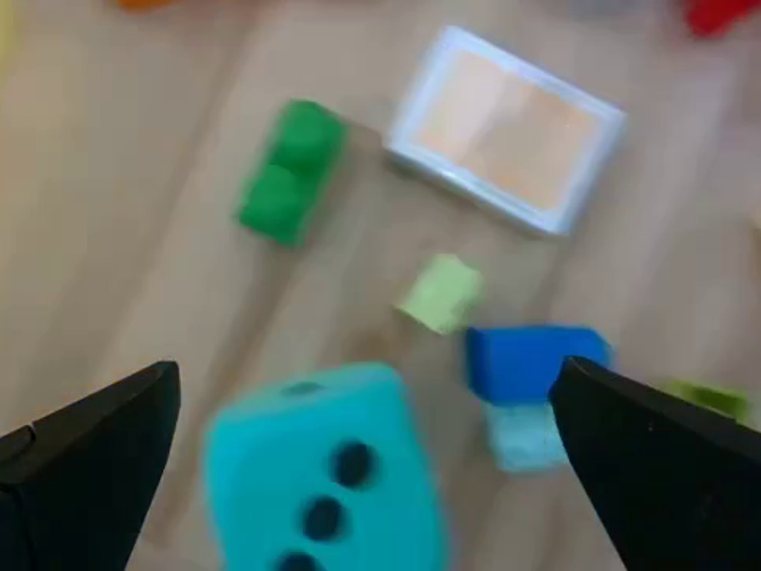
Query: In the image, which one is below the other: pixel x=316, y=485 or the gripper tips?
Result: In the image, pixel x=316, y=485 is below the gripper tips.
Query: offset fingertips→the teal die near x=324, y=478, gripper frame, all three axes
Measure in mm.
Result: 9 mm left, 66 mm down and 47 mm forward, relative to the hand.
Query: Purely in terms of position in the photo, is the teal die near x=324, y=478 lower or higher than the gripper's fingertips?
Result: In the photo, the teal die near x=324, y=478 appears lower than the gripper's fingertips.
